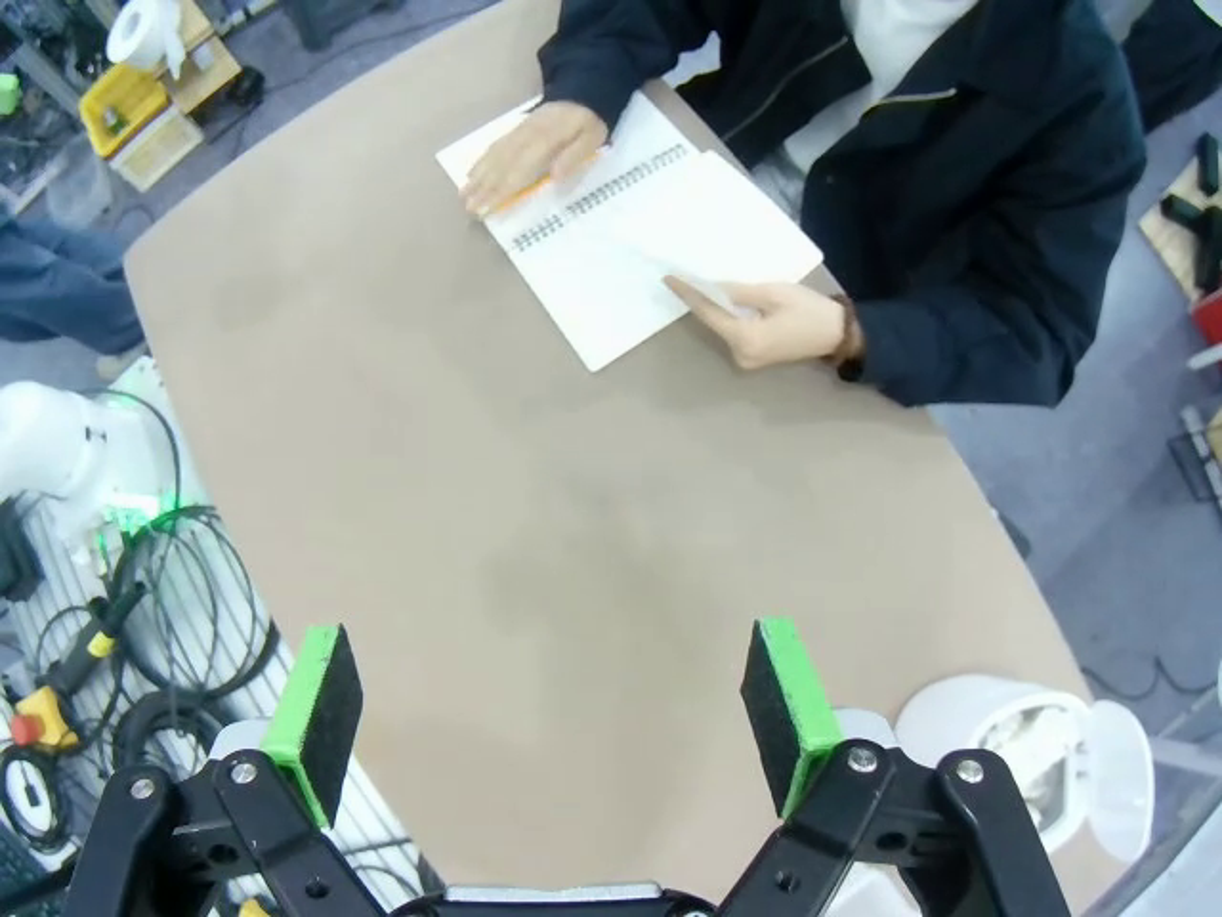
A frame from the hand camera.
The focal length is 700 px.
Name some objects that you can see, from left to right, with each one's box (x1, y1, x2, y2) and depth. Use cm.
1. white plastic container: [46, 134, 113, 229]; 160.9 cm
2. yellow plastic bin: [78, 63, 170, 160]; 152.9 cm
3. white paper roll: [107, 0, 183, 76]; 116.0 cm
4. white plastic container: [895, 674, 1155, 864]; 37.3 cm

